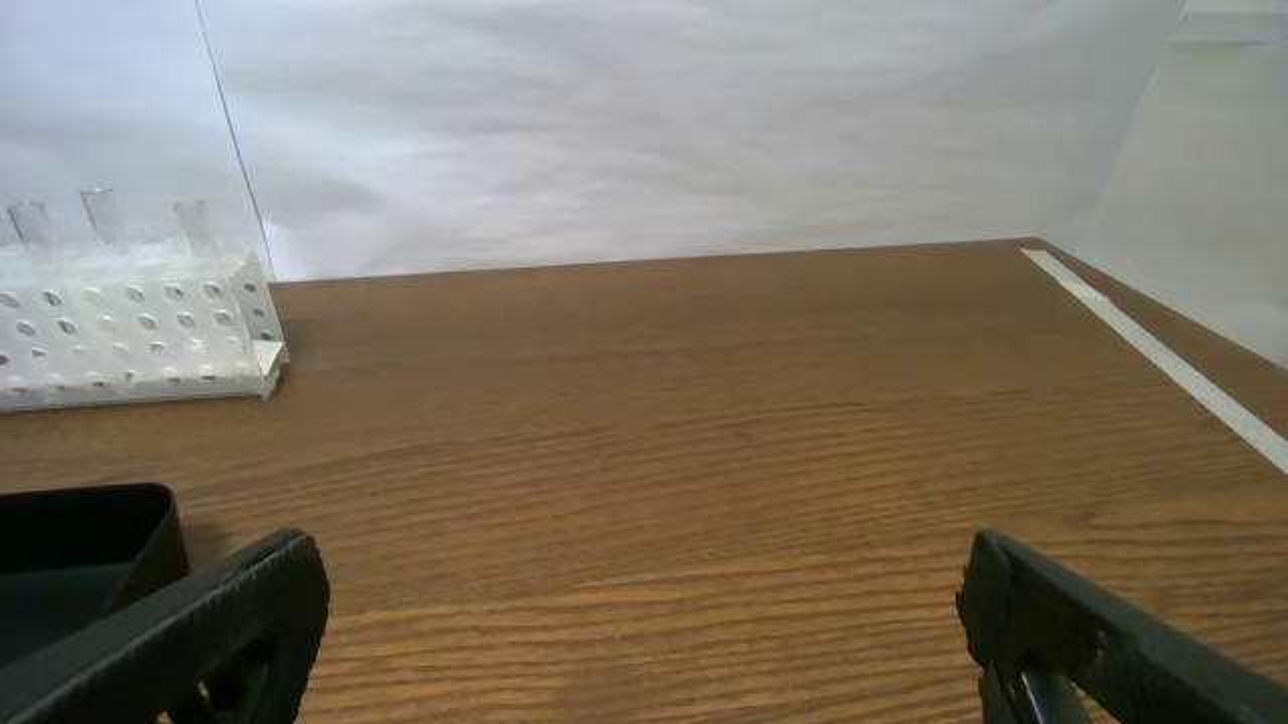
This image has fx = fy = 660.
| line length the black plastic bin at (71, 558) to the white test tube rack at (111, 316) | 161 millimeters |
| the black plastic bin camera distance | 305 millimeters |
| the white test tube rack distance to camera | 396 millimeters |
